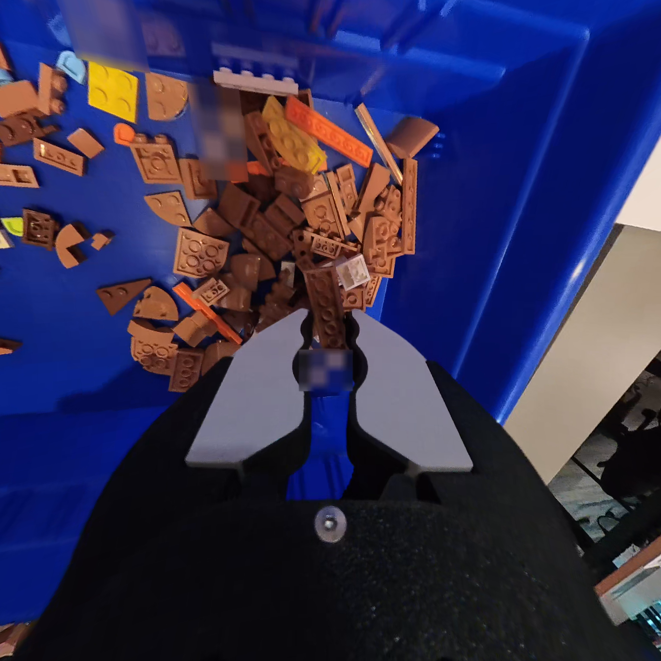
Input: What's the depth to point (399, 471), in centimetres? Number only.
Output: 6.5
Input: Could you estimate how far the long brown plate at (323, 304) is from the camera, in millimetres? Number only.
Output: 127
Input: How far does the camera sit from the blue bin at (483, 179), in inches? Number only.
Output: 4.3
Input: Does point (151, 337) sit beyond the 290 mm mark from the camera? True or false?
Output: false
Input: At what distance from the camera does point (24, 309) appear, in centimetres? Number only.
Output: 14.6
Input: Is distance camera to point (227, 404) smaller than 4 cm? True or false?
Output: false
